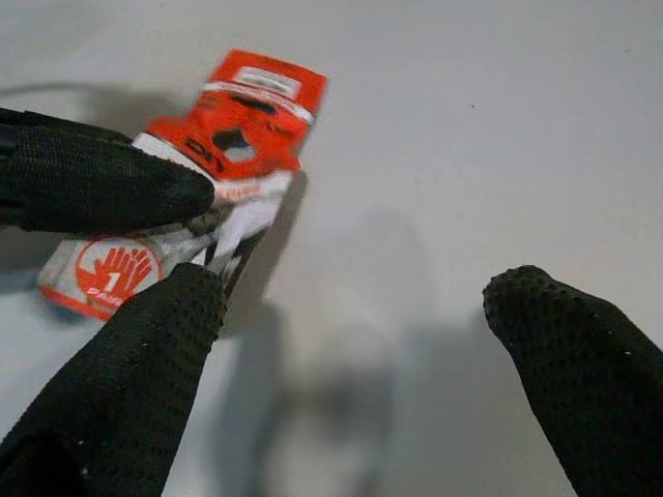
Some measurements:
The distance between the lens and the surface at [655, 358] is 6.4 cm.
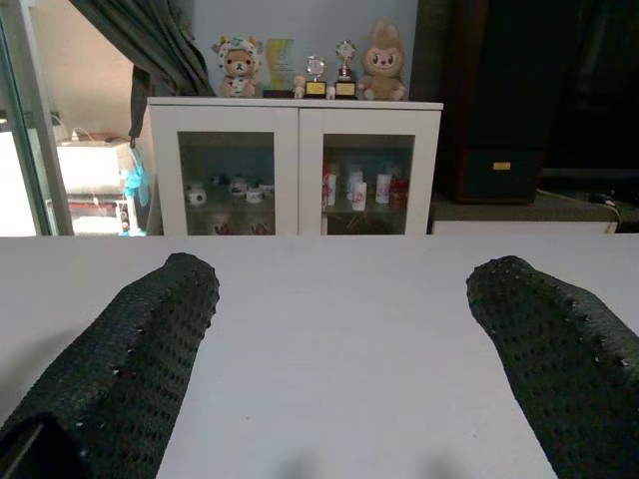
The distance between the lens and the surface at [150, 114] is 94.8 cm.
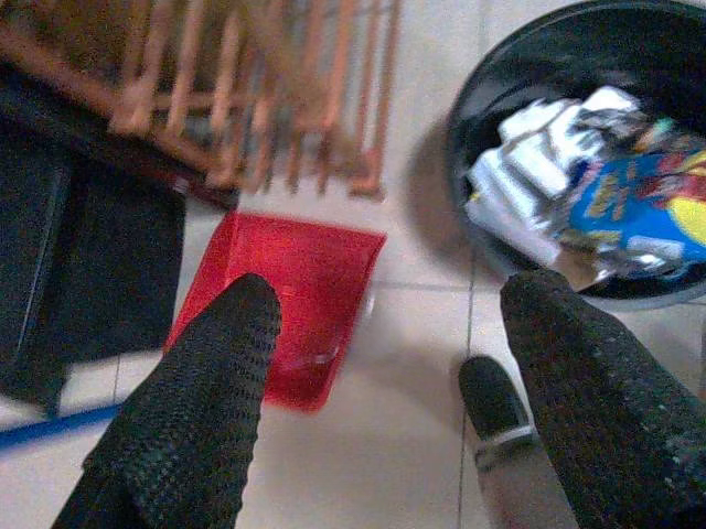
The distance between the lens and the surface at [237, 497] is 7.4 cm.
